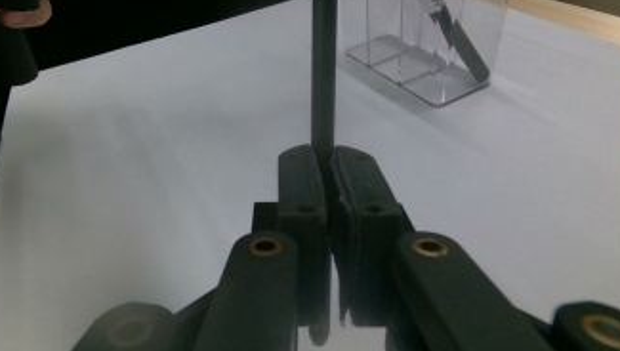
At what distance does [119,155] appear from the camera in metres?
0.308

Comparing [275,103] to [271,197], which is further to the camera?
[275,103]

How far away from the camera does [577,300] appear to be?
191mm

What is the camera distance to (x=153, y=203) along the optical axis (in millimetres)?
266

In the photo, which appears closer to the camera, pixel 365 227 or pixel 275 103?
pixel 365 227

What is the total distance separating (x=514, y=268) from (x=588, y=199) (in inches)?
2.64

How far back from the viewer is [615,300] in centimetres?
19.0

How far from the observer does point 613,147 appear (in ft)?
0.854

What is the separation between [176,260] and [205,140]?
11.1 centimetres

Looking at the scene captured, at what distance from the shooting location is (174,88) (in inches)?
14.96

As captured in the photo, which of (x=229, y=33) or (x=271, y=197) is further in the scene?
(x=229, y=33)

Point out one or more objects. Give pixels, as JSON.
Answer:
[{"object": "clear box", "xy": [426, 12]}, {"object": "stick", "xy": [325, 42]}]

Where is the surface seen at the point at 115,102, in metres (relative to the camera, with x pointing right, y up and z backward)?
(-0.181, 0.068, -0.372)

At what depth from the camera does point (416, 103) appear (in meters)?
0.317

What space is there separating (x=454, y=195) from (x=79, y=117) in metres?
0.320

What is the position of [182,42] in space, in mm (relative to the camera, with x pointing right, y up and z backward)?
(-147, 152, -460)

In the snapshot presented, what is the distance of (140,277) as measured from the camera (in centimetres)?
22.3

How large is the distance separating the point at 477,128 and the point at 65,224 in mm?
280
